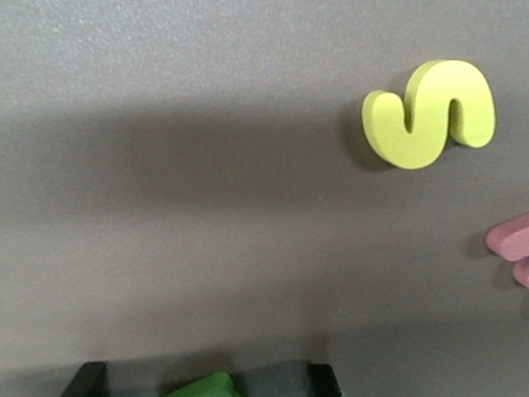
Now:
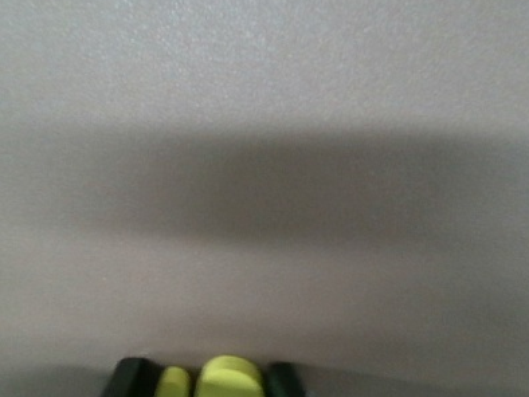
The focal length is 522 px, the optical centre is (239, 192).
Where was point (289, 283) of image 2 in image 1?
out of view
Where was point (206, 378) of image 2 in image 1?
moved
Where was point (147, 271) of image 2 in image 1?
out of view
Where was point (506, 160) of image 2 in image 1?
out of view
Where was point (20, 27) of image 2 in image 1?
out of view
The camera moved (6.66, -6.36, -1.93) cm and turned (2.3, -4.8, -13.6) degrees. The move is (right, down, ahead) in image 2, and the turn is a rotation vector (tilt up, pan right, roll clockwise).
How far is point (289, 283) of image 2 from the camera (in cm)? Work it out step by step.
Match in image 1: out of view, so can't triangulate
Depth ≈ 14.5 cm
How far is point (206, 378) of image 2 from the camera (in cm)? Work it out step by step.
Match in image 1: it moved, so can't triangulate
Depth ≈ 14.2 cm
